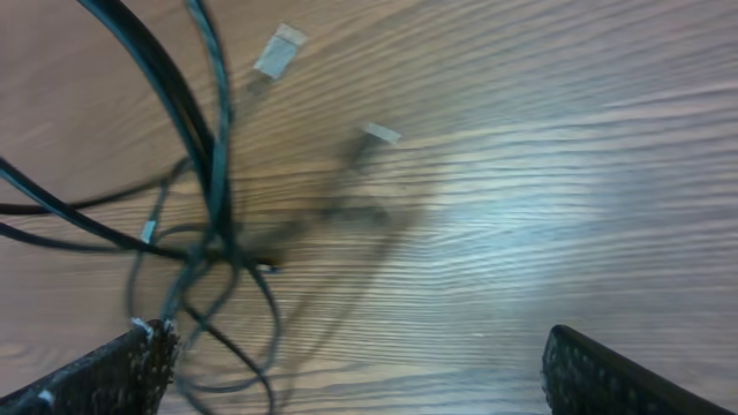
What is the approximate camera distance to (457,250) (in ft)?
0.853

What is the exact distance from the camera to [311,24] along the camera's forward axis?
0.338 metres

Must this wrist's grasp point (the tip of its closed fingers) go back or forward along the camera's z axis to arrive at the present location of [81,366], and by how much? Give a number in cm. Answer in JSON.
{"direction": "back", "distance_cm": 2.9}

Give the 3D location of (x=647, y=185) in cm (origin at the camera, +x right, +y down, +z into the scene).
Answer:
(16.8, -1.2, 22.1)

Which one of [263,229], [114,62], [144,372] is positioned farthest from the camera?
[114,62]

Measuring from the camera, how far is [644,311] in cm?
21.4

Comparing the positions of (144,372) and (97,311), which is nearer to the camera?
(144,372)

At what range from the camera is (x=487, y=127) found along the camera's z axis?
264 millimetres

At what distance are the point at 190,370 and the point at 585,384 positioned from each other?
0.351 m

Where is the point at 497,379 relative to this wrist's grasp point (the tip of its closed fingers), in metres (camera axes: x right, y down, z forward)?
(0.085, 0.077, 0.144)

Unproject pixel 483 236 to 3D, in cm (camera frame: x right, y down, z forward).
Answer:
(8.0, 2.1, 25.4)

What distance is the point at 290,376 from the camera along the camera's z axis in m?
0.298

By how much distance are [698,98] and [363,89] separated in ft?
0.718

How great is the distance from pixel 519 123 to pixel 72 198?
0.501 metres

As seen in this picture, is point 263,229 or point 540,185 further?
point 263,229

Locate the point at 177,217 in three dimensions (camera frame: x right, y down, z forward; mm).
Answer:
(-189, 12, 372)

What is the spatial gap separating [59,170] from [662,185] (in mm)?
614

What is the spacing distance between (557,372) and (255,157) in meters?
0.306

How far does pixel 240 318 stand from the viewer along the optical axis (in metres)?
0.325

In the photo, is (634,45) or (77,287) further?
(77,287)

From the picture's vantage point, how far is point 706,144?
8.39 inches

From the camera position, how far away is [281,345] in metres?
0.305

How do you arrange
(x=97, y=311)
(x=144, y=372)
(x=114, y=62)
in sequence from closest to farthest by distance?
(x=144, y=372) → (x=97, y=311) → (x=114, y=62)

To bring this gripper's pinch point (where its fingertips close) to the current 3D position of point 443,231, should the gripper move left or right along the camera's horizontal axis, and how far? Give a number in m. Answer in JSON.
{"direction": "right", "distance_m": 0.055}

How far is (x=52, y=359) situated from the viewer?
0.420 metres

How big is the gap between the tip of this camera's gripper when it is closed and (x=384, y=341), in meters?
0.189

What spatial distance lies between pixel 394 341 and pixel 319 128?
18.2cm
